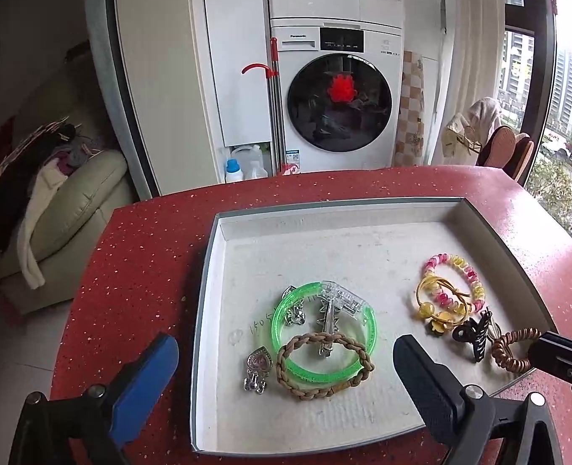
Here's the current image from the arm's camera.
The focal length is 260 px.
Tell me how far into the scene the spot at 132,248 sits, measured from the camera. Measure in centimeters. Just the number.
28.2

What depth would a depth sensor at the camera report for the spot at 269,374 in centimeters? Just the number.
16.0

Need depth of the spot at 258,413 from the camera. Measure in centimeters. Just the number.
13.8

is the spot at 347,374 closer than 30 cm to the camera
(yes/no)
yes

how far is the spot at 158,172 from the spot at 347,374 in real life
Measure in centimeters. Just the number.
99.4

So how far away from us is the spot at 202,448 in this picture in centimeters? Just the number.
10.3

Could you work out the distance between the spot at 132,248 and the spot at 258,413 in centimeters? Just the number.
24.6

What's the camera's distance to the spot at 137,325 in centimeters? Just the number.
19.8

